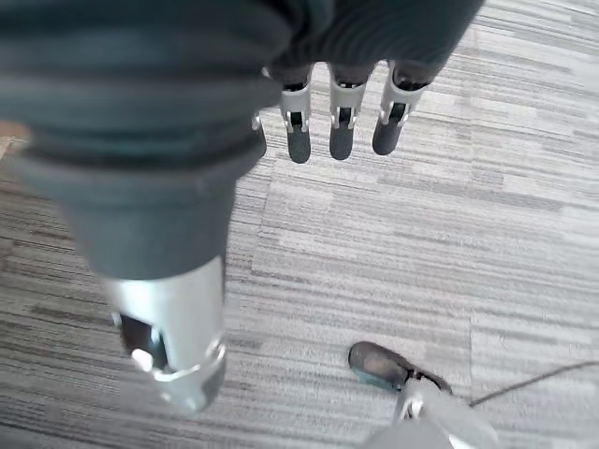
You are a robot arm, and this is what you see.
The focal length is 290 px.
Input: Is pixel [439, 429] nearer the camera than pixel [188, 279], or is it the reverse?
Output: Pixel [188, 279].
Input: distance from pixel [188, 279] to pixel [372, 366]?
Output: 50 cm.
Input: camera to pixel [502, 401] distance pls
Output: 50 cm.
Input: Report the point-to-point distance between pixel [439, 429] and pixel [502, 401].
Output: 35 cm.
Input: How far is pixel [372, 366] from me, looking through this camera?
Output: 49 cm.
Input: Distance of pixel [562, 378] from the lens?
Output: 51 cm.
